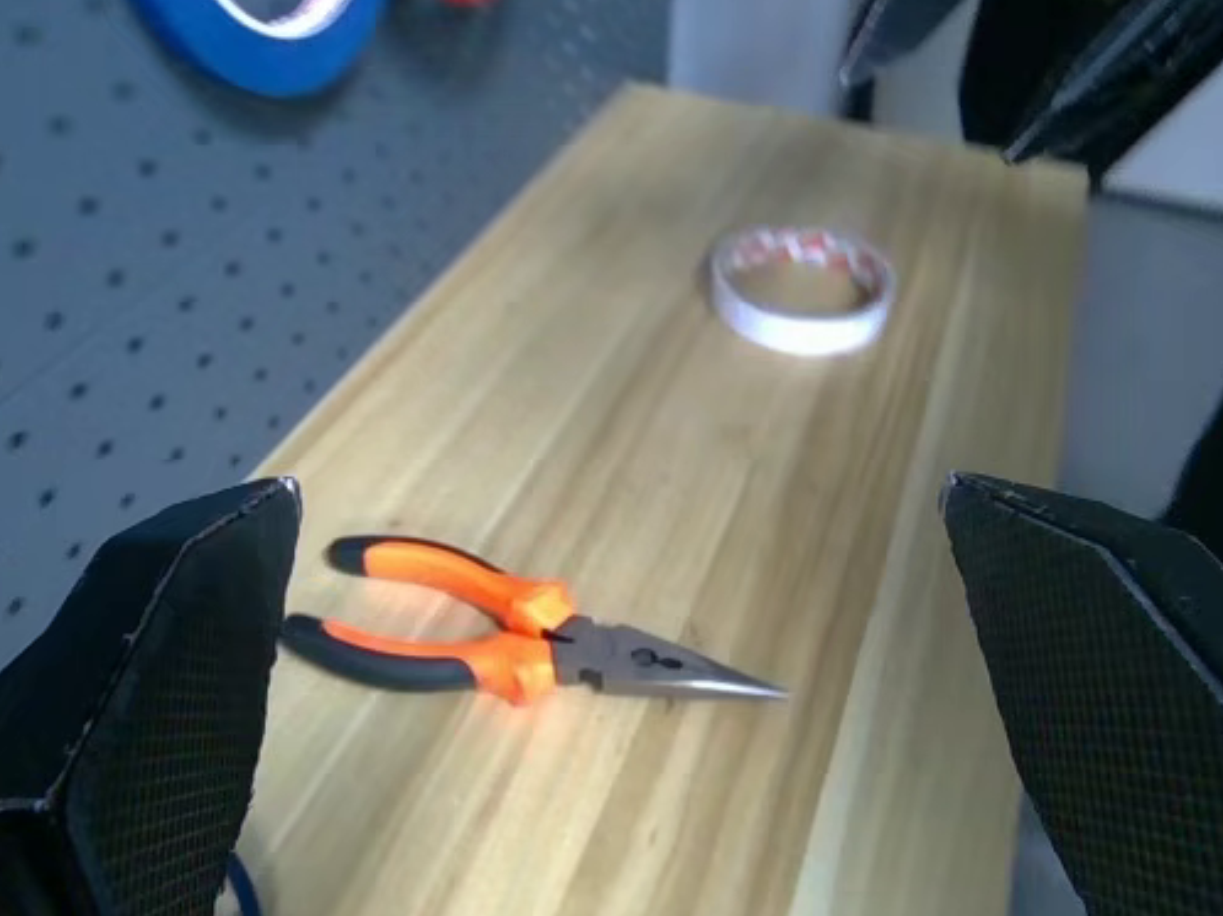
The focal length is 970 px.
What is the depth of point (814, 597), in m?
0.323
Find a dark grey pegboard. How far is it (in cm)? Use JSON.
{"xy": [60, 273], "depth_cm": 27.3}
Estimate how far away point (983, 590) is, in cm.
9.8
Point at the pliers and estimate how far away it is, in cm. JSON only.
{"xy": [551, 647], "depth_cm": 30.3}
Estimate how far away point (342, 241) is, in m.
0.406
